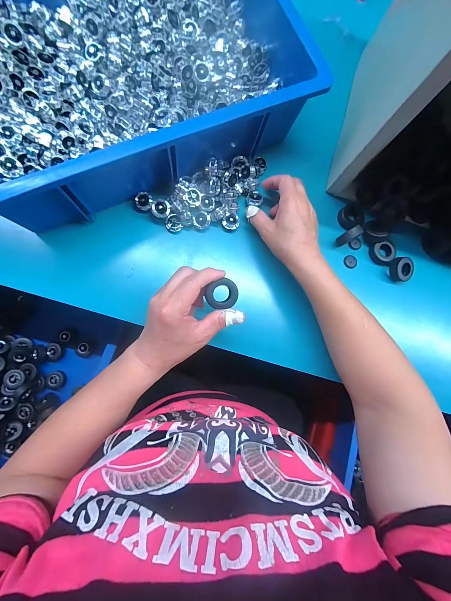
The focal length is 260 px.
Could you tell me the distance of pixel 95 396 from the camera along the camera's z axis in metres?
0.295

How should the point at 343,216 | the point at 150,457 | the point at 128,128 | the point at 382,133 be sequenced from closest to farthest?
the point at 150,457, the point at 382,133, the point at 128,128, the point at 343,216

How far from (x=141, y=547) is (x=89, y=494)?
65 mm

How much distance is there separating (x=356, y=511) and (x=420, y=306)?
1.066 feet

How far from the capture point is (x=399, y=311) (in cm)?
40.7

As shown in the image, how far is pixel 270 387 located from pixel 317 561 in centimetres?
36.4

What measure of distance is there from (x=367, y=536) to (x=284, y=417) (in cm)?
32.5

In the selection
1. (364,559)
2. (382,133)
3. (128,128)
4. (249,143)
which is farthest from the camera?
(249,143)

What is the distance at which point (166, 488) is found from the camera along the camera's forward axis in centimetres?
20.7

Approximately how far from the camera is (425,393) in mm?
271

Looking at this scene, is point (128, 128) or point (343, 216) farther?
point (343, 216)

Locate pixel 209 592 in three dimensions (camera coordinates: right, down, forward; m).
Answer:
(-0.012, 0.223, 0.195)

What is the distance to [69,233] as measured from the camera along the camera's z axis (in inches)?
14.48

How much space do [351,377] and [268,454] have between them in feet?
0.461

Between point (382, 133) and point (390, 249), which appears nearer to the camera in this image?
point (382, 133)

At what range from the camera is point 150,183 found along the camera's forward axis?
1.201ft

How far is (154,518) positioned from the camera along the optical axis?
18.5 centimetres

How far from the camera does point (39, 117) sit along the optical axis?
1.113 ft

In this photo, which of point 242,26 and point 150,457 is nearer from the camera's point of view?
point 150,457

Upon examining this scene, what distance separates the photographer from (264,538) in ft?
0.593

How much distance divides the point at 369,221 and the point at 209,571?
459 millimetres

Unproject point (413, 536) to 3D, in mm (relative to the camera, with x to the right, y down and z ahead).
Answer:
(141, 178, 192)

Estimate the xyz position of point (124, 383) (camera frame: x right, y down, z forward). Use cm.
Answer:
(-11.6, 9.5, 29.3)
